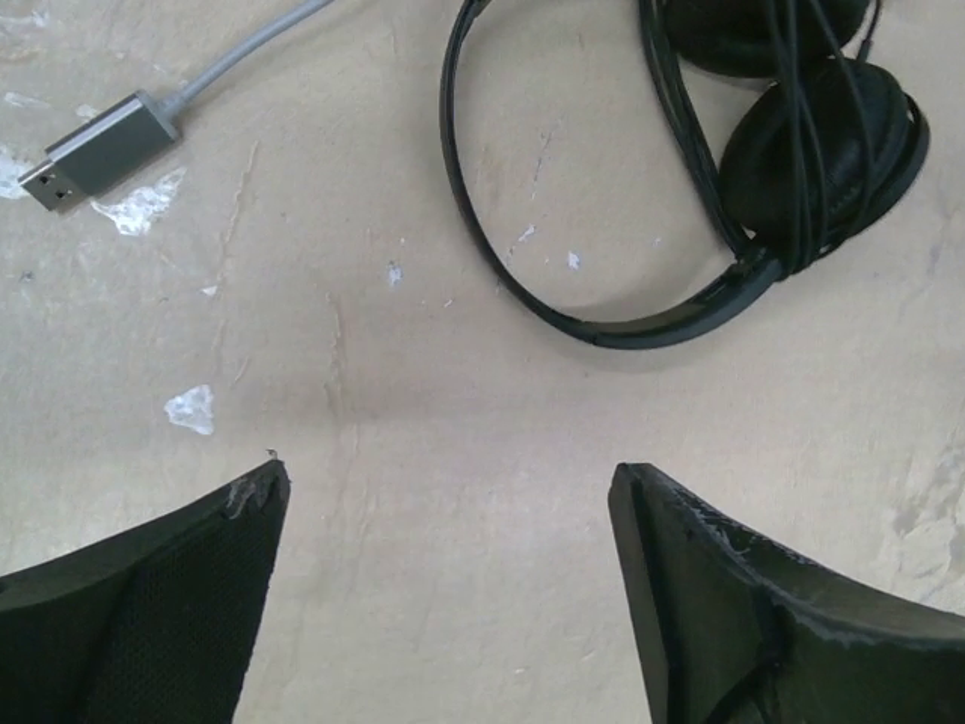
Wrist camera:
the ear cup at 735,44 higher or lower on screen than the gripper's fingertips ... higher
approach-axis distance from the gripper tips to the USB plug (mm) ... 109
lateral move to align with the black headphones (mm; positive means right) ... 119
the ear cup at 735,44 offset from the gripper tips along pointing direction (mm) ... 169
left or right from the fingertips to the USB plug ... left
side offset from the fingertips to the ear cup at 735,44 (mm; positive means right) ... 96
